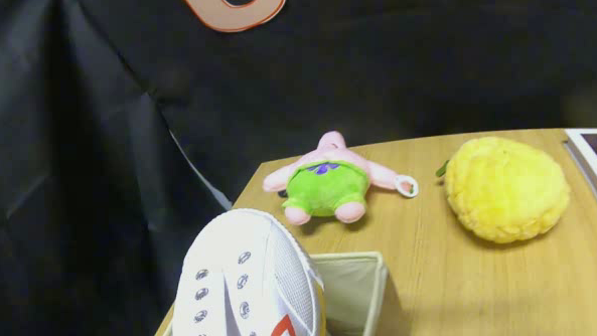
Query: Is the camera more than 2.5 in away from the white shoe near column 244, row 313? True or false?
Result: true
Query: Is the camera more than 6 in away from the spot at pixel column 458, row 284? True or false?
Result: true
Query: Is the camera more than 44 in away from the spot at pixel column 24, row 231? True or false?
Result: false
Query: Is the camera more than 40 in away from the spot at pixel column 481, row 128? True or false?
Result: false
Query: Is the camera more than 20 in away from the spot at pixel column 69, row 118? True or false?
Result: true
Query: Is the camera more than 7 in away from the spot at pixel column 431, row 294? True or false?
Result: true
